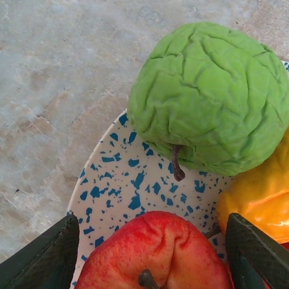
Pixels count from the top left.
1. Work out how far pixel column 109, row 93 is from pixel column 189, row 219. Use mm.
91mm
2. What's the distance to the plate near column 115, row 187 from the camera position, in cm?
13.1cm
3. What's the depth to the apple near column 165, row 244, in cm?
8.0cm
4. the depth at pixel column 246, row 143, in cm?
8.4cm
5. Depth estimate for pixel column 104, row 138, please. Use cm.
12.9cm
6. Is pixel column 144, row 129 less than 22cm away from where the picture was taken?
yes
